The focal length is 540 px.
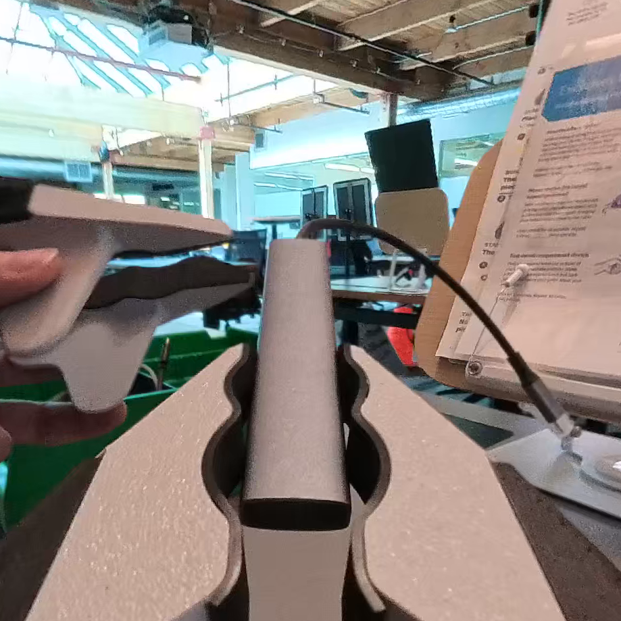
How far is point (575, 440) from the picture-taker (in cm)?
53.4

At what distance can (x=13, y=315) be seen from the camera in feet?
0.57

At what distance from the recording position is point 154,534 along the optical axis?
74 mm

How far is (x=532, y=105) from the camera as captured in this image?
1.694ft

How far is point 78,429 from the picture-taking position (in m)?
0.21

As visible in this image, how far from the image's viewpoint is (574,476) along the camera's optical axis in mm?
461

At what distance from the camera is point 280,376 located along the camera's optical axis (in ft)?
0.42

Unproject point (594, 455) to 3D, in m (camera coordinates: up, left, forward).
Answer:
(-0.141, -0.265, 0.497)

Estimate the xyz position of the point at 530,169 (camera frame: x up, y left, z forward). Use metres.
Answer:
(0.109, -0.183, 0.487)

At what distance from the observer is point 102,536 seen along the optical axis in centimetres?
7.3

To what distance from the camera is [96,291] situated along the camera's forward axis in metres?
0.21

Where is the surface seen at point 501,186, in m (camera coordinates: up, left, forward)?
(0.098, -0.164, 0.497)
